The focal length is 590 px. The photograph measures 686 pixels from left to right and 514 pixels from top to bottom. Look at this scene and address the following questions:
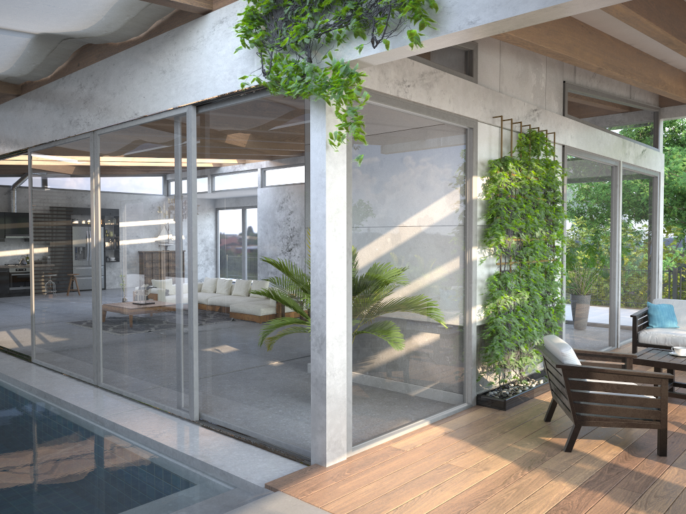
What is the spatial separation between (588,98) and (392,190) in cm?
431

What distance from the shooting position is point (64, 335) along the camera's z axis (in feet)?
22.7

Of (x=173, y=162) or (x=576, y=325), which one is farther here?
(x=576, y=325)

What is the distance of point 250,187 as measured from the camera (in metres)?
4.68

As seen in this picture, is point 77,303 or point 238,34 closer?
point 238,34

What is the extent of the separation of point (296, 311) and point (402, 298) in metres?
0.90

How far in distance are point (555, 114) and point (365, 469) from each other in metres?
4.65

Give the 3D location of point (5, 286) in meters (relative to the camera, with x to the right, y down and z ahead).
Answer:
(-9.04, 0.80, 15.92)

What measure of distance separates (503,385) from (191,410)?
288cm

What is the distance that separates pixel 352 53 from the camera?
12.5 ft

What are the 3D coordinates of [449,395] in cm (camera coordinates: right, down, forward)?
(95, 123, 529)

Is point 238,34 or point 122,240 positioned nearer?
point 238,34

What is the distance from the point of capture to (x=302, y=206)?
169 inches

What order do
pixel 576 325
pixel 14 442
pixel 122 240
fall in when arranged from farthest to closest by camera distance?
pixel 576 325 > pixel 122 240 > pixel 14 442

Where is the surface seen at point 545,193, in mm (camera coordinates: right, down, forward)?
(2153, -680, 6311)

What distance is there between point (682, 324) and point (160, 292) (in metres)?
6.38

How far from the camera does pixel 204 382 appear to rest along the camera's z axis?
5176mm

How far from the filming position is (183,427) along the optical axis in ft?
16.4

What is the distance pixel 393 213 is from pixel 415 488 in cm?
202

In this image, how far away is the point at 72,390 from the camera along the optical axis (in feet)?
20.4

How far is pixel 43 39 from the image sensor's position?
6.15 m

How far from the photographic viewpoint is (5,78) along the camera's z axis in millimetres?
7408

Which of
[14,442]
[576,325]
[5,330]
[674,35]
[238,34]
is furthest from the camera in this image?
[5,330]
